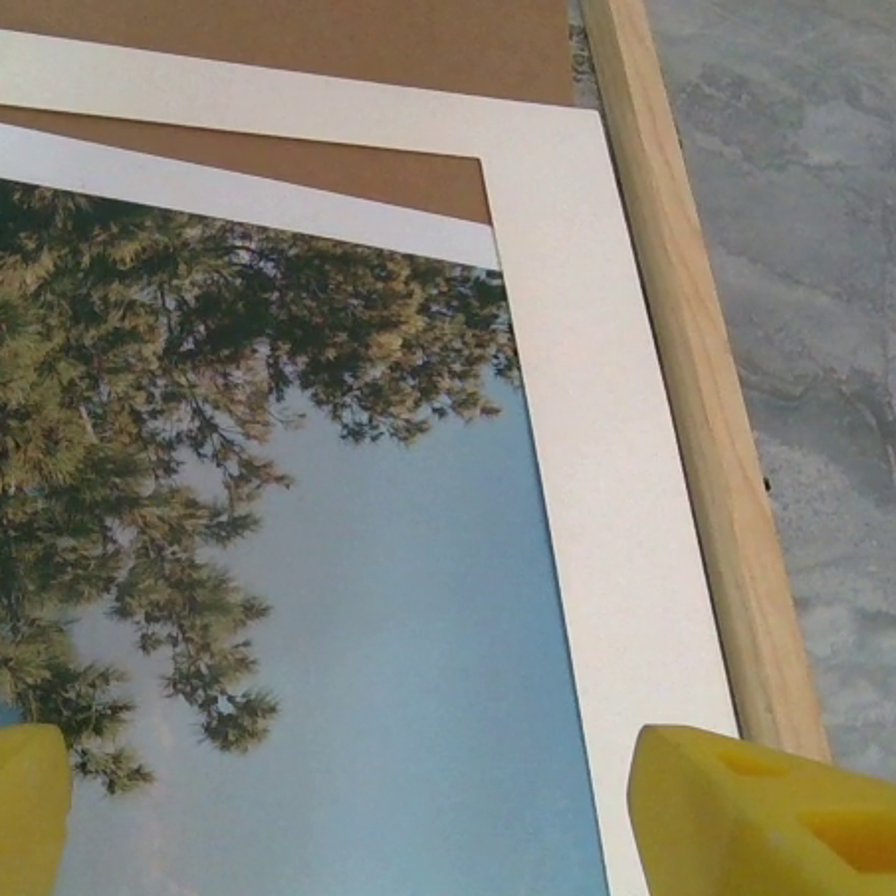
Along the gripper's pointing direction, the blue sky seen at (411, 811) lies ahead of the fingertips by 2.5 in.
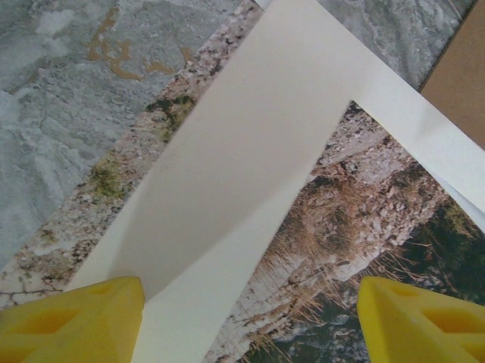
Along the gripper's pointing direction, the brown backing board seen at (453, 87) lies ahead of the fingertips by 3.4 in.
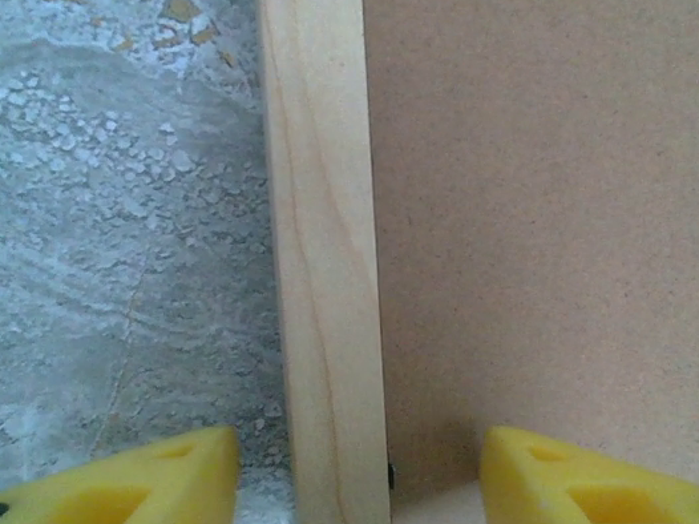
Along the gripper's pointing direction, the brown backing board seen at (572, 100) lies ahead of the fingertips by 1.4 in.
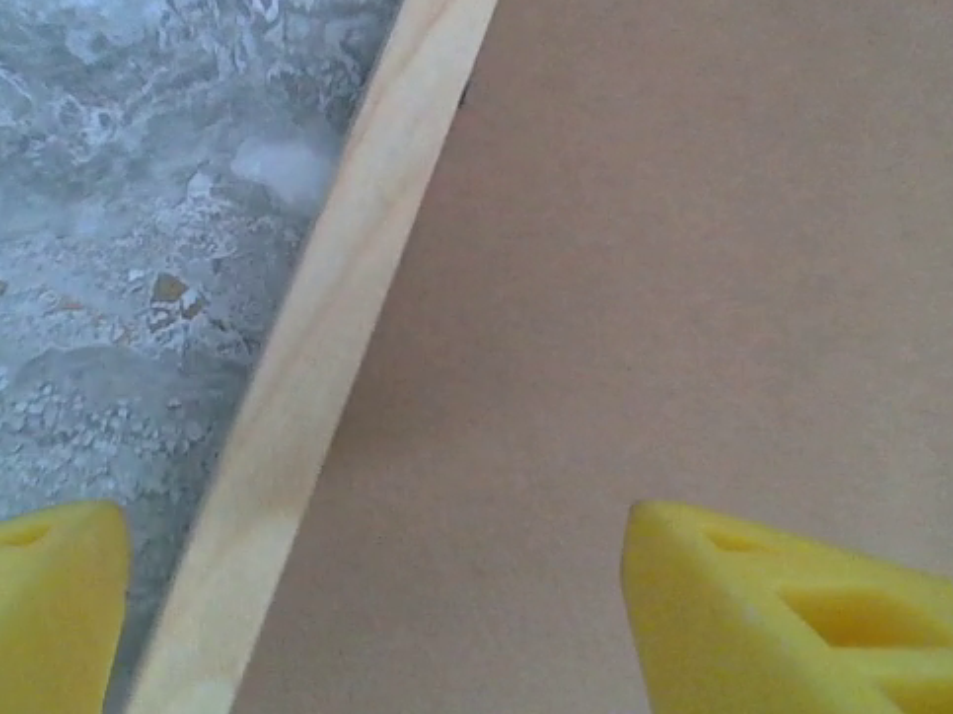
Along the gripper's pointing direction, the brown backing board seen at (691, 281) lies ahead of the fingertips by 2.6 in.
